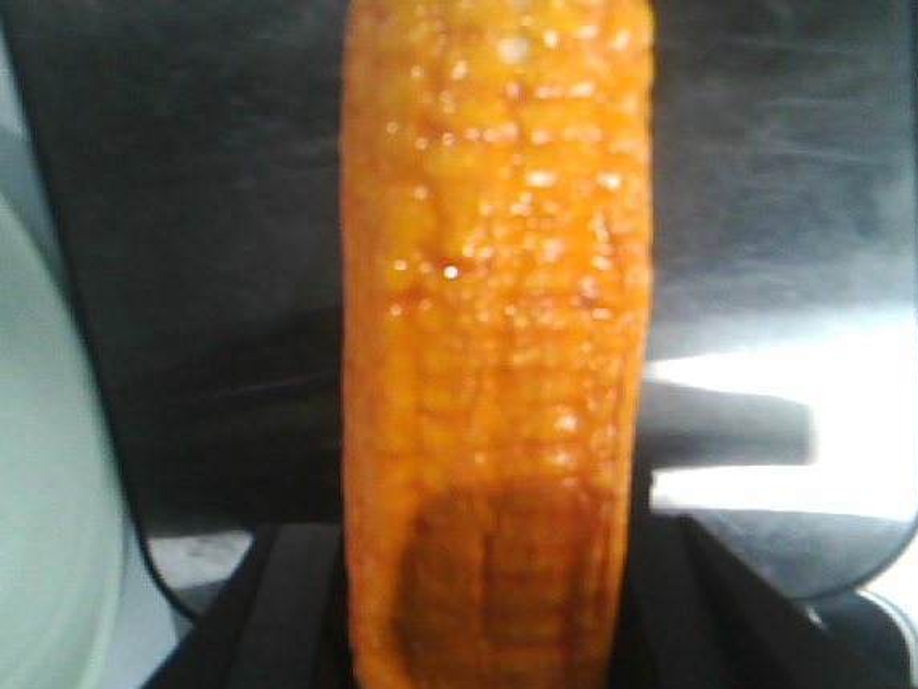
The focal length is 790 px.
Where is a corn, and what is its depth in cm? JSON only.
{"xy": [496, 119], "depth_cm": 8.5}
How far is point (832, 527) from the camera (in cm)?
13.2
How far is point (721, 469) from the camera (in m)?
0.131
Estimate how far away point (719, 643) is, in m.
0.092
